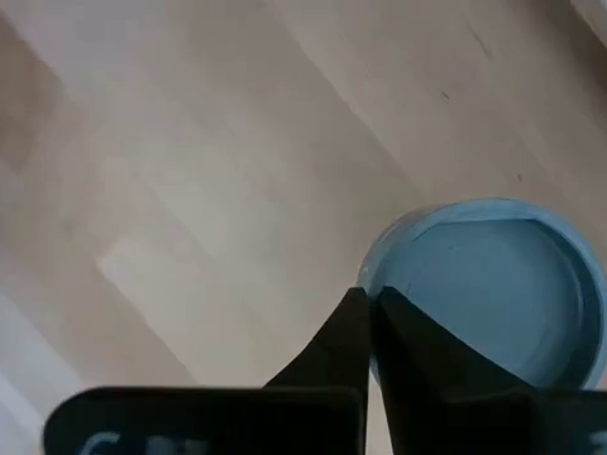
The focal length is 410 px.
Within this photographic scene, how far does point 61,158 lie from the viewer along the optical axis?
0.199 m

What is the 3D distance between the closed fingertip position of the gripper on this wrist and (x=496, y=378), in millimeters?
51

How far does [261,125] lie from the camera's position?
182 millimetres

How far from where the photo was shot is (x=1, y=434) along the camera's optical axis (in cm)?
22.2

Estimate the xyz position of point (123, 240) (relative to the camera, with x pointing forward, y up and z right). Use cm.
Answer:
(19.9, -0.6, -8.5)

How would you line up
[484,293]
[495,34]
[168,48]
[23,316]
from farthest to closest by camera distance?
[23,316] > [168,48] > [495,34] > [484,293]

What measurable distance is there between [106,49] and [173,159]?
0.057 metres

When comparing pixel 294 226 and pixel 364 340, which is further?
pixel 294 226

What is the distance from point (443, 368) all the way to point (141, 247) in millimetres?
168

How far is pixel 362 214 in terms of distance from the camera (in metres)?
0.179

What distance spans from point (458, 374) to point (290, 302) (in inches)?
5.21

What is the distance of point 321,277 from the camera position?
18.5 centimetres

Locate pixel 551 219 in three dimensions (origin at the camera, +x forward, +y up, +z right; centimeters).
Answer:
(11.5, 0.2, 7.3)

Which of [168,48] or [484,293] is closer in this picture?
[484,293]

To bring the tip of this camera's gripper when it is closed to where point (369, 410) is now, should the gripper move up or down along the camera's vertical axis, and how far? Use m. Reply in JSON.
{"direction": "down", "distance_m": 0.065}

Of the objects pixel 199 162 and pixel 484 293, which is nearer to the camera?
pixel 484 293

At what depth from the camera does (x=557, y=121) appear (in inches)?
6.35

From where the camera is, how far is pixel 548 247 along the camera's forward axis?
11.9 centimetres

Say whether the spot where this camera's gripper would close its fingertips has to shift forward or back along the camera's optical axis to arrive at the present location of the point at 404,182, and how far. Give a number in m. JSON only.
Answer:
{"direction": "forward", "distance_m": 0.066}

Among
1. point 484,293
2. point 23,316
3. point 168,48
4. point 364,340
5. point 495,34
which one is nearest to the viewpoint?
point 364,340

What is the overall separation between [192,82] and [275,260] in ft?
0.286

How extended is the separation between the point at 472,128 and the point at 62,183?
189 millimetres

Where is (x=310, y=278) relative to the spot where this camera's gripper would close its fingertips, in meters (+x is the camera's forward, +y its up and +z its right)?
(0.078, -0.003, -0.014)

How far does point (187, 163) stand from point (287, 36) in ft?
0.233

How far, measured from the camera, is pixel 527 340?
0.121m

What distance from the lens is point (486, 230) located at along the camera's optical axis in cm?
11.9

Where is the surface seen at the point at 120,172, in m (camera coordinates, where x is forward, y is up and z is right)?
(0.195, 0.025, -0.084)
